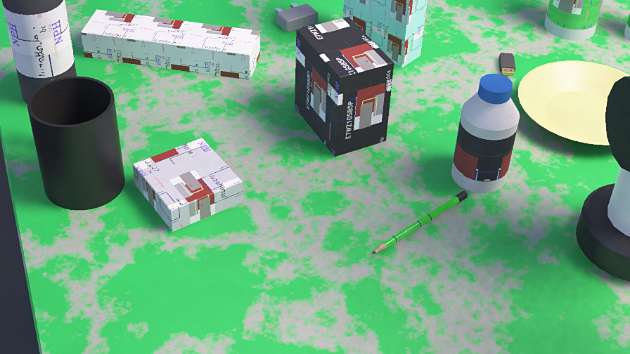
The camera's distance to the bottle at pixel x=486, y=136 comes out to 88.9 centimeters.
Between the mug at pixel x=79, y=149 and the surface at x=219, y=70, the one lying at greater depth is the surface at x=219, y=70.
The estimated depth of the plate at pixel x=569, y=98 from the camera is 105.0 centimeters.
